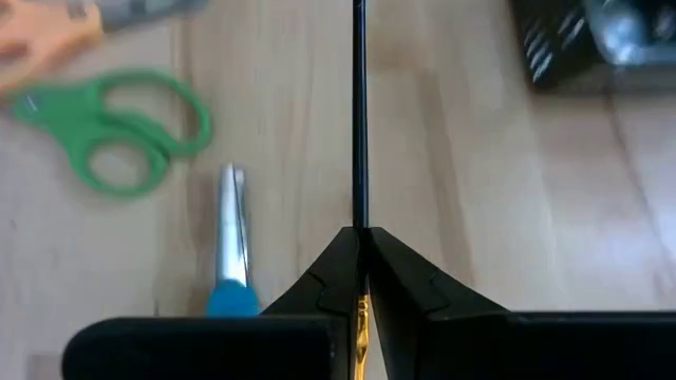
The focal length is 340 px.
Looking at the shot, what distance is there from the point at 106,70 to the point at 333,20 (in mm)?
108

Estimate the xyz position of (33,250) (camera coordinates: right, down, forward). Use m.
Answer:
(-0.120, 0.025, 0.133)

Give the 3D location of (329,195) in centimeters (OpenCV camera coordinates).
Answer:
(-0.4, 0.4, 15.3)

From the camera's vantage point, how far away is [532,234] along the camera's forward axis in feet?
0.526

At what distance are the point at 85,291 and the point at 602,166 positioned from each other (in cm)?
24.3

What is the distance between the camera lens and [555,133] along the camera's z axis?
174mm

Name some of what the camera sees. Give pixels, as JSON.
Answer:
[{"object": "thin black brush", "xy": [359, 116]}]

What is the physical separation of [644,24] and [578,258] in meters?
0.100

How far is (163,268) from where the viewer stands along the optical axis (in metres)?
0.138

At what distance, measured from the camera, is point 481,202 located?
0.527ft

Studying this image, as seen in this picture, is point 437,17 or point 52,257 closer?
point 52,257

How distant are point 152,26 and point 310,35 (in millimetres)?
74

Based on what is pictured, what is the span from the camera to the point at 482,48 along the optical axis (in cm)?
18.0

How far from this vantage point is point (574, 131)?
17.5 cm

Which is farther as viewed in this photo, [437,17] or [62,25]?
[437,17]

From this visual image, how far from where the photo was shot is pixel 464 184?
16.2 centimetres

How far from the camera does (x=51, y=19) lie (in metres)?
0.146
